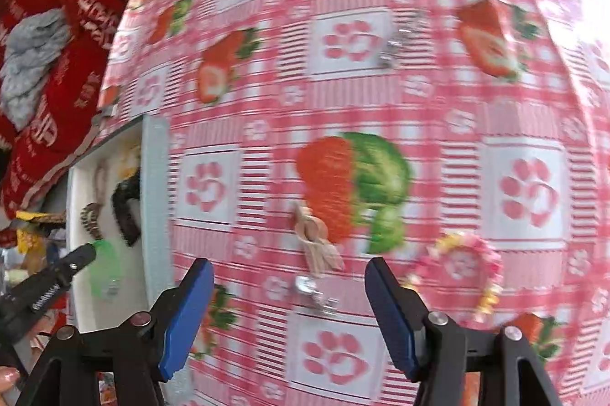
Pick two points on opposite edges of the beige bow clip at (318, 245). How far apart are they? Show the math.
Physical size ≈ 4.7 cm
Opposite edges: (304, 206), (327, 269)
Size in the image = √((327 - 304)² + (269 - 206)²) = 67 px
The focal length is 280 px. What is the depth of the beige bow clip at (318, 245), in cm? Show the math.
Depth = focal length · physical size / size in the image = 280 · 4.7 / 67 = 19.6 cm
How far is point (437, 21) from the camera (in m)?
0.17
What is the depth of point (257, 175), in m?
0.22
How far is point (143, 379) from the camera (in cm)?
5.0
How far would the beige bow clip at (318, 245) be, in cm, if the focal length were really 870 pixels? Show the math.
Depth = focal length · physical size / size in the image = 870 · 4.7 / 67 = 61.0 cm
